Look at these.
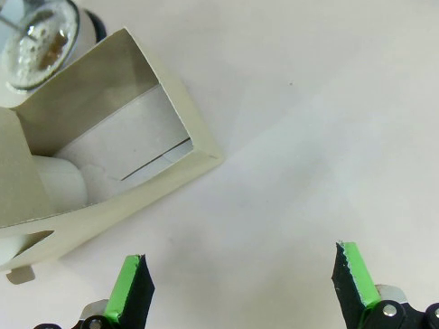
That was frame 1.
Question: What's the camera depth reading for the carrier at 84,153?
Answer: About 11 in

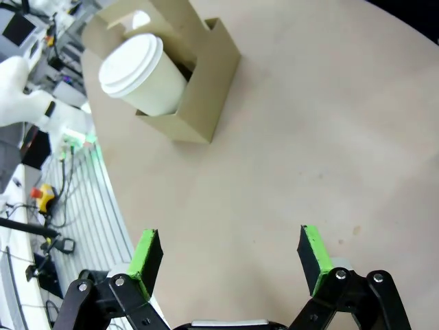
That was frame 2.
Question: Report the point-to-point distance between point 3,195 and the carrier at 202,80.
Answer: About 43 in

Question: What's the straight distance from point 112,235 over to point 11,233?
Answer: About 23 in

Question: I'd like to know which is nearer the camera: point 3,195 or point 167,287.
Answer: Point 167,287

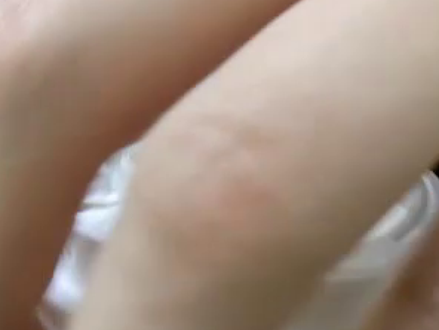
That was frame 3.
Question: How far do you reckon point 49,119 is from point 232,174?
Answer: About 1 in

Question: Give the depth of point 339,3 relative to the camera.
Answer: About 2 in

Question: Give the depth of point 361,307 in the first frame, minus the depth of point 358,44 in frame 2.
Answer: -9 in

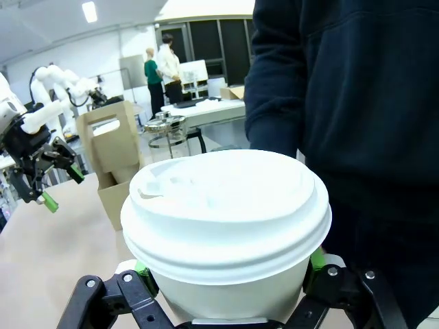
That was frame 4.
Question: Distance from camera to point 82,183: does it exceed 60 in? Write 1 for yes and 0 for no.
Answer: 0

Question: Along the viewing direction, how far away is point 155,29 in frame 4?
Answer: About 213 in

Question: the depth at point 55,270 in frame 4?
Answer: About 14 in

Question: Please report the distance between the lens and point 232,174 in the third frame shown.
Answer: About 2 in

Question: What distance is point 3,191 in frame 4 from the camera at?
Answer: About 63 in

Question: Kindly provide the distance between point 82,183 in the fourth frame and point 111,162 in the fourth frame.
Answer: About 12 in

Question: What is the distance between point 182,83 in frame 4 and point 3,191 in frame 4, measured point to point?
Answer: About 149 in

